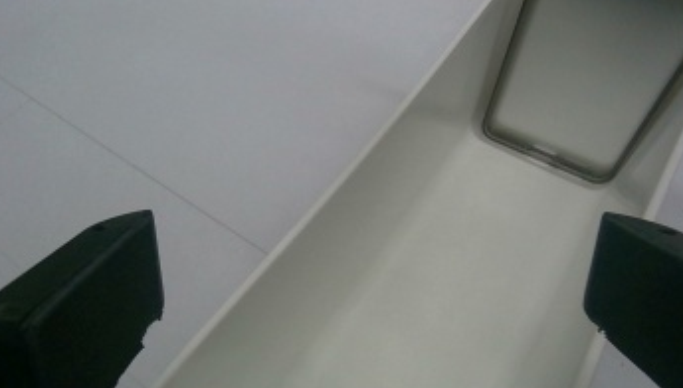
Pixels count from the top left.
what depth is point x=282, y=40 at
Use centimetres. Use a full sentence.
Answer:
From the lens, point x=282, y=40 is about 35.9cm away.
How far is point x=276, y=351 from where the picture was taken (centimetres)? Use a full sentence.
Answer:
Along the camera's viewing axis, point x=276, y=351 is 17.7cm out.
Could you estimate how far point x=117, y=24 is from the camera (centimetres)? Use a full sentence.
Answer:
The z-distance from the camera to point x=117, y=24 is 39.1cm.
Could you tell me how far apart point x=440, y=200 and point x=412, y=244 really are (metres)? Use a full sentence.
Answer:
The straight-line distance between point x=440, y=200 and point x=412, y=244 is 0.034m.
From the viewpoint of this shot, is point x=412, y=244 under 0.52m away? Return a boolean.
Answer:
true
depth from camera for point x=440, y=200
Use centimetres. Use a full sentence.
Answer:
The camera sees point x=440, y=200 at a depth of 25.5cm.
